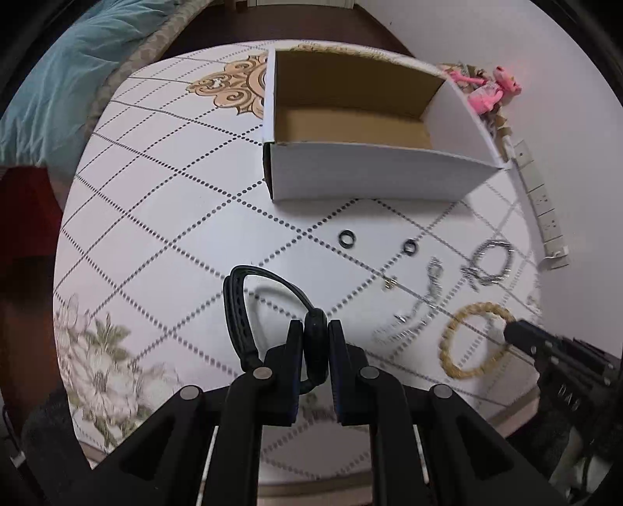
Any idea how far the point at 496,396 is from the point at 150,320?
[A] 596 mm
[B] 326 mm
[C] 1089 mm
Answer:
B
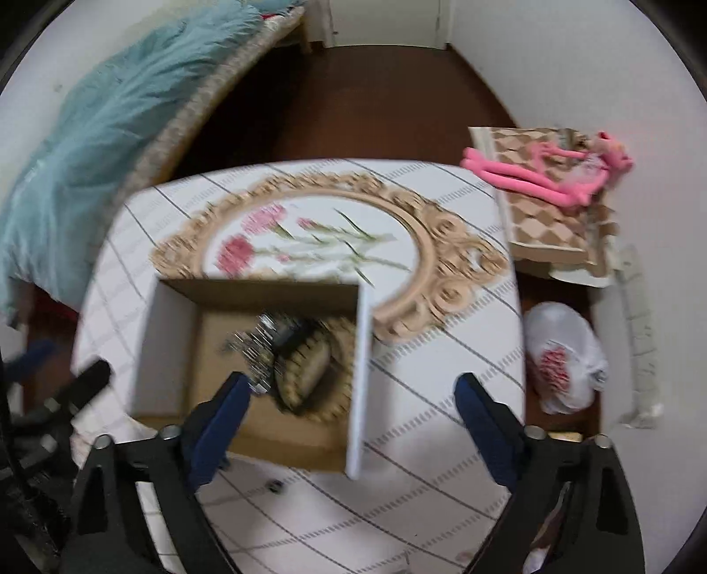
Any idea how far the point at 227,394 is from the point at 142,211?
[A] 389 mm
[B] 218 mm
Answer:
A
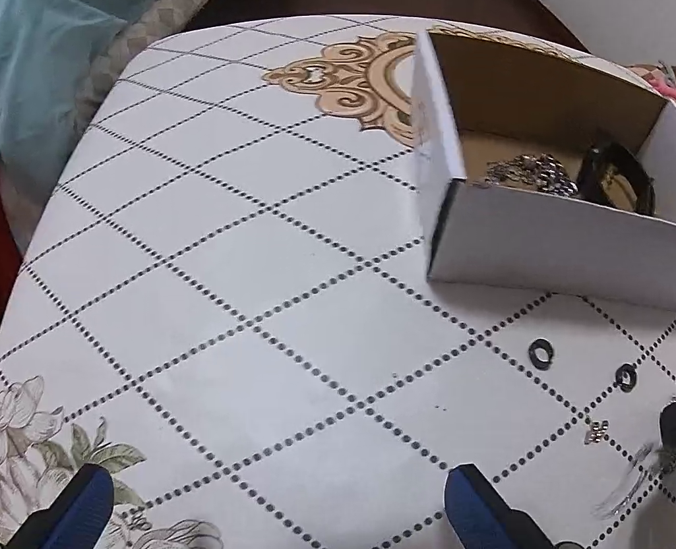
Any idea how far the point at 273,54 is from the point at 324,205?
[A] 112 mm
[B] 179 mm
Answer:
B
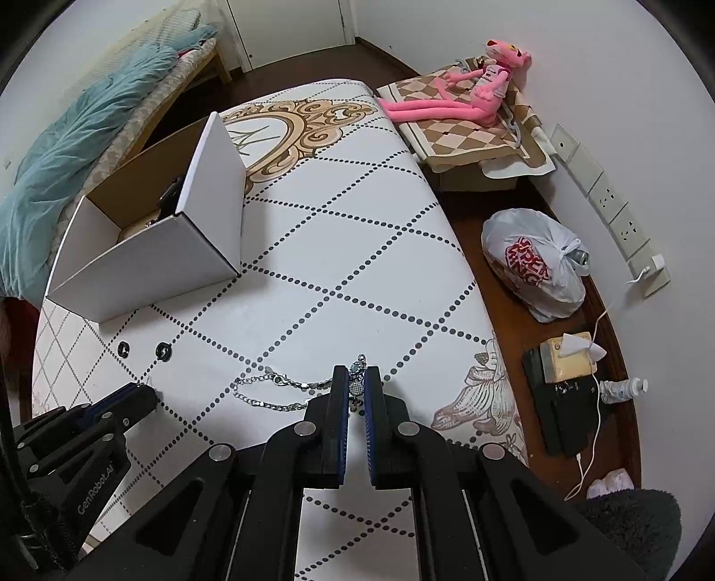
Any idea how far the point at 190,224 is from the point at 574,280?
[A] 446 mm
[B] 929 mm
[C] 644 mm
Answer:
C
